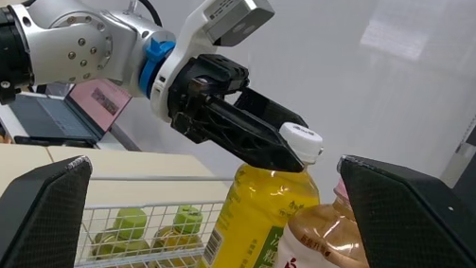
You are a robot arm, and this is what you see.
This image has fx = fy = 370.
Is the width of the green cap located at (x=132, y=219) larger than 20 millimetres? Reply YES or NO.
YES.
Relative to the photo, should the white cap located at (x=306, y=141) be pushed down or up so it arrives at the green cap located at (x=132, y=219)?
Down.
Imagine someone sliding the green cap located at (x=132, y=219) over to the white cap located at (x=306, y=141). Right or left, in the image?
Right.
Compared with the white cap located at (x=306, y=141), which side is the laptop on in the image, left or right?
Left.
Would a robot that picked up the white cap located at (x=306, y=141) and carried it to the green cap located at (x=132, y=219) need to move it farther from the camera or closer to the camera?
Farther.
Does the laptop need to move down or up in the image so that it reaches the green cap located at (x=132, y=219)?
Down.
